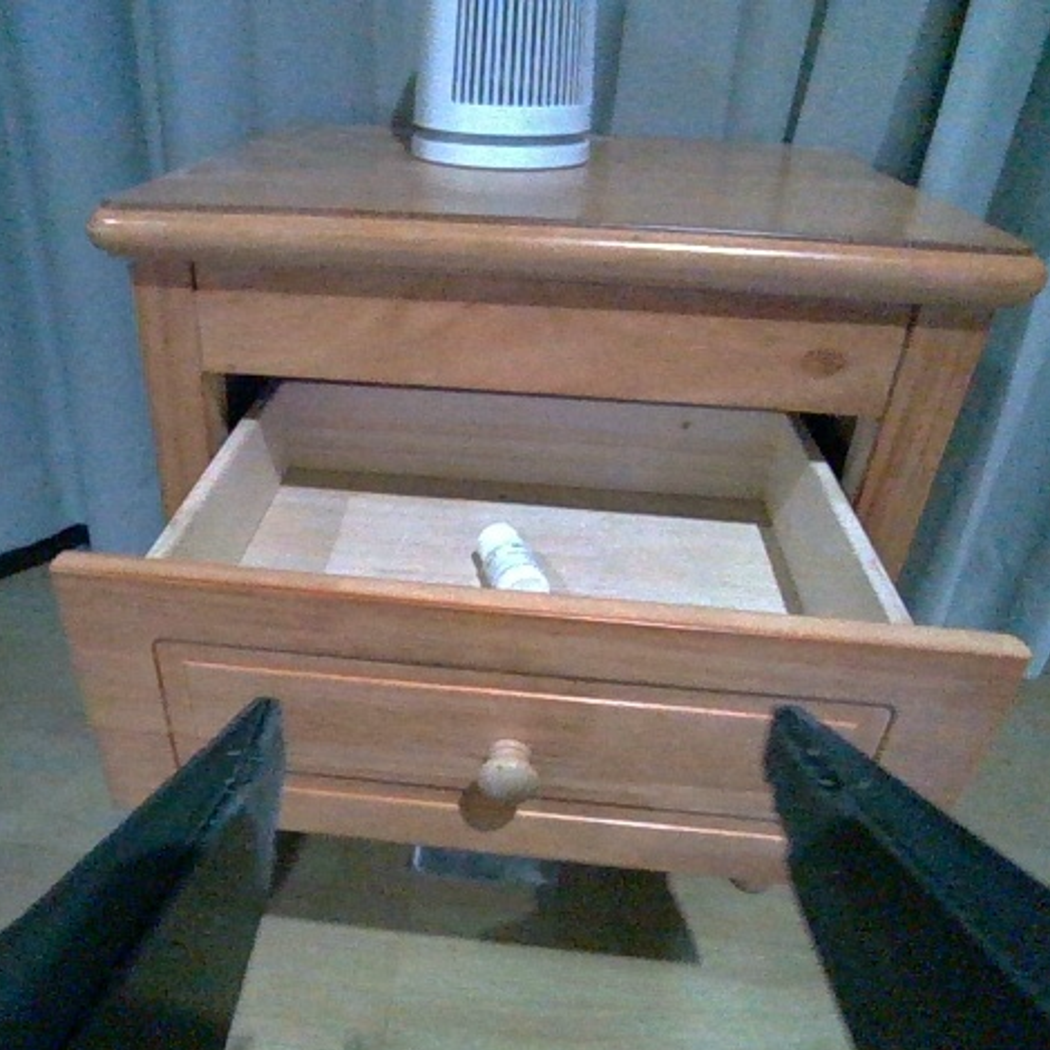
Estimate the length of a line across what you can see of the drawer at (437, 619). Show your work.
Physical size ≈ 36.9 cm
Edge pixels: (59, 593), (1024, 661)
Size in the image = √((1024 − 59)² + (661 − 593)²) = 967 px
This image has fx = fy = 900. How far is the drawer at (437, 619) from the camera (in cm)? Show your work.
Depth = focal length × physical size / size in the image = 900 × 36.9 / 967 = 34.3 cm
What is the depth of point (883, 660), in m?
0.330
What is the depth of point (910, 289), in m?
0.429
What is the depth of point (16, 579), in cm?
105.4
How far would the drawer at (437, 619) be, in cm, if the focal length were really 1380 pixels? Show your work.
Depth = focal length × physical size / size in the image = 1380 × 36.9 / 967 = 52.7 cm
